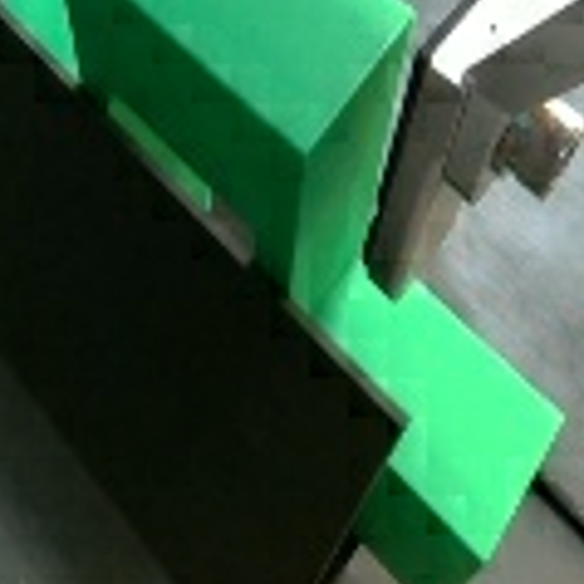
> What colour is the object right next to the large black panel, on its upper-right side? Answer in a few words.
Bright green
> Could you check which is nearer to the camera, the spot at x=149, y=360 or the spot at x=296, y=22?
spot at x=296, y=22
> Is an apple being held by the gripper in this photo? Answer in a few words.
No, no apple is visible.
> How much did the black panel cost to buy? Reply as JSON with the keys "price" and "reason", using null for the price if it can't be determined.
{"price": null, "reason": "The photo can't show what the panel cost."}
